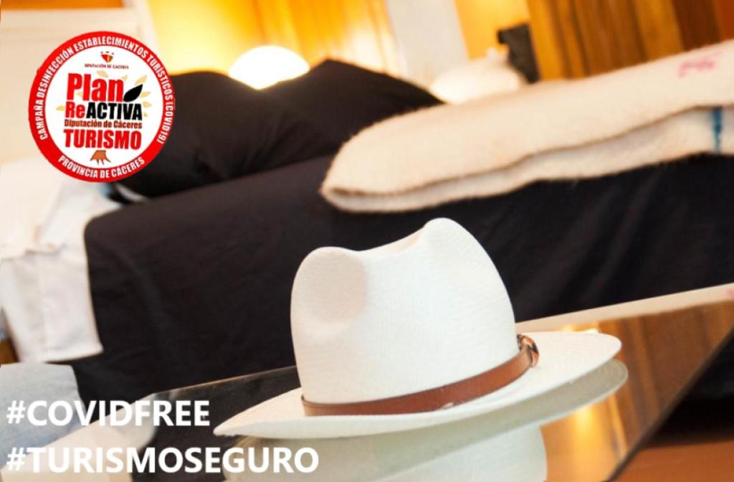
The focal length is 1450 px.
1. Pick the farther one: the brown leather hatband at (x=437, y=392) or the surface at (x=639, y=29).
The surface at (x=639, y=29).
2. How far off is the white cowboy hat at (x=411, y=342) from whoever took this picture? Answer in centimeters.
About 106.7 centimeters.
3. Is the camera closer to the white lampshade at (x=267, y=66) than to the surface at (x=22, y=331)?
No.
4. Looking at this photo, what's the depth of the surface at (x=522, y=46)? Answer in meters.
About 4.691 meters.
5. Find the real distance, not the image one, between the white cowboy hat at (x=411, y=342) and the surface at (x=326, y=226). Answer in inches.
About 49.0 inches.
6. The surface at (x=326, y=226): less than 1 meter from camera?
No.
